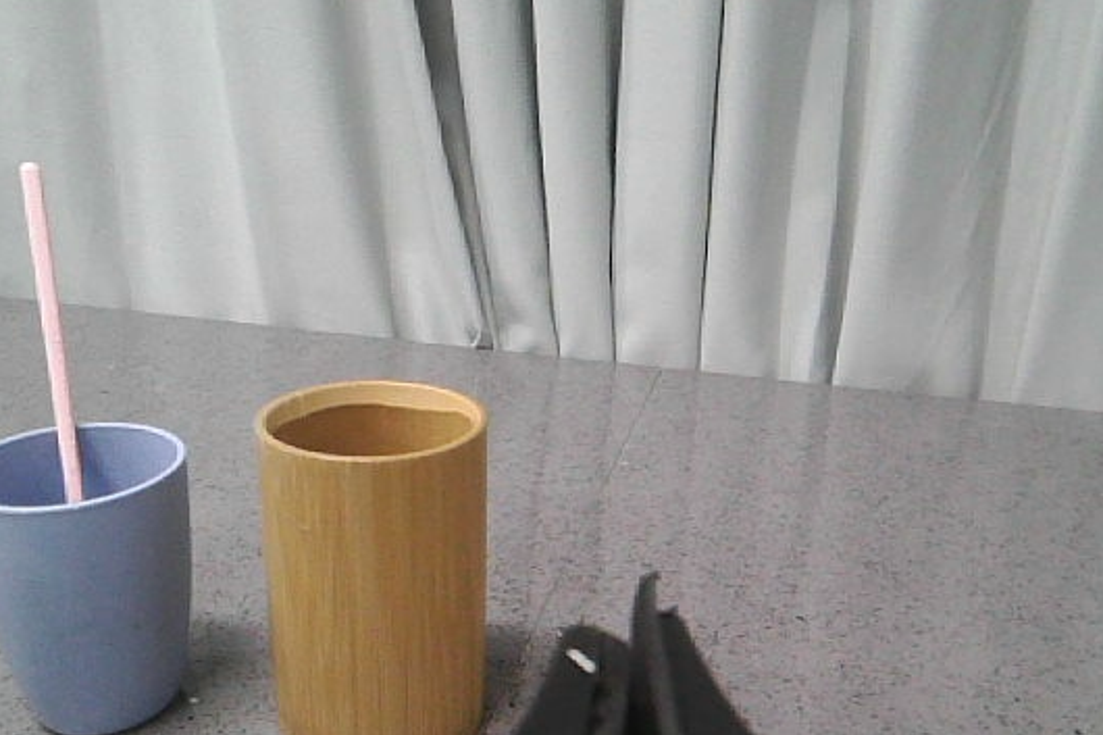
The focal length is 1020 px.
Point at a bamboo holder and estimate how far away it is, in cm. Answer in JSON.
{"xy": [373, 465], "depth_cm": 33.7}
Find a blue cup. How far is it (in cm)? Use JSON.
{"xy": [82, 579], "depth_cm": 36.2}
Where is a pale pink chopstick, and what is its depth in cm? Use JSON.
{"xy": [32, 182], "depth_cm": 35.9}
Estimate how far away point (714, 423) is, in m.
0.736
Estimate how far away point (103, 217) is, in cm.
90.8
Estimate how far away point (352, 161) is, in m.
0.845
